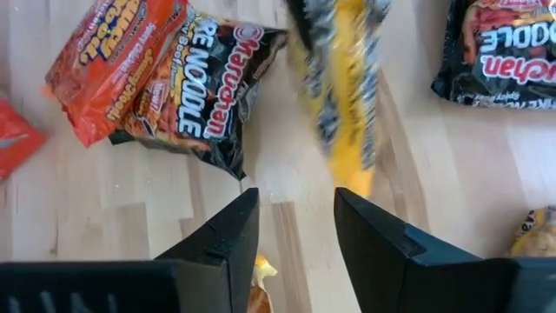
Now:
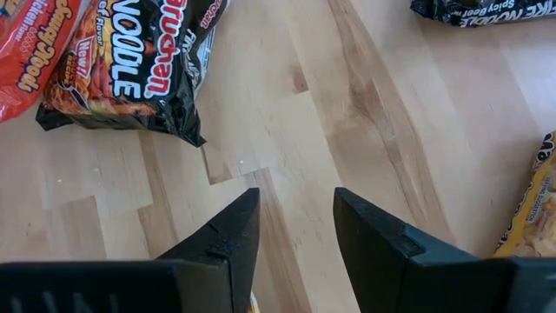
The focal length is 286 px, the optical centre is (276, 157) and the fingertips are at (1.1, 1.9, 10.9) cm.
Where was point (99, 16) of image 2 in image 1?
[174, 64]
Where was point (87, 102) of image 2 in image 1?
[154, 131]
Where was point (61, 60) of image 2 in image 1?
[138, 95]
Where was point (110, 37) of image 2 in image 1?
[181, 83]
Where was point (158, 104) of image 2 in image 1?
[213, 143]
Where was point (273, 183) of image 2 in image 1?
[295, 215]
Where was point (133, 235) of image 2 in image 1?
[172, 240]
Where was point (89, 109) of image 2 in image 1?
[154, 136]
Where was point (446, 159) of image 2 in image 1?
[445, 216]
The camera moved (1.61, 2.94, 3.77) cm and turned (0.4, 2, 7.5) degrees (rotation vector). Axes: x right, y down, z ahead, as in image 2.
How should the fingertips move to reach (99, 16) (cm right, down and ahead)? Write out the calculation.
Match in image 1: (174, 64)
Lens distortion: small
Corrected for the turn = (174, 64) rotated by (-0.4, -2, -7.5) degrees = (152, 80)
Parallax in y = 80 − 16 = 64 px
Pixels from centre = 80 − 157 = -77 px
Depth = (focal length × move down − pixels from centre × move ahead) ÷ parallax = (286 × 2.94 − (-77) × 3.77) ÷ 64 = (840.84 − (-290.29)) ÷ 64 = 1131.13 ÷ 64 = 17.7 cm
Right of the camera ≈ -11.1 cm
Down from the camera ≈ -8.8 cm
Offset = (right, down, depth) − fingertips = (-11.1, -8.8, 17.7) − (1.1, 1.9, 10.9) = (-12.2, -10.7, 6.8) cm
Between the fingers? no
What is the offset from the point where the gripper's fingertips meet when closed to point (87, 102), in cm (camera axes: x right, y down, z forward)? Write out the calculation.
Match in image 1: (154, 131)
Lens distortion: small
Corrected for the turn = (154, 131) rotated by (-0.4, -2, -7.5) degrees = (140, 150)
Parallax in x = 140 − 87 = 53 px
Pixels from centre = 140 − 276 = -136 px
Depth = (focal length × move right − pixels from centre × move ahead) ÷ parallax = (286 × 1.61 − (-136) × 3.77) ÷ 53 = (460.46 − (-512.72)) ÷ 53 = 973.18 ÷ 53 = 18.4 cm
Right of the camera ≈ -12.3 cm
Down from the camera ≈ -3.6 cm
Offset = (right, down, depth) − fingertips = (-12.3, -3.6, 18.4) − (1.1, 1.9, 10.9) = (-13.4, -5.5, 7.5) cm
Between the fingers? no
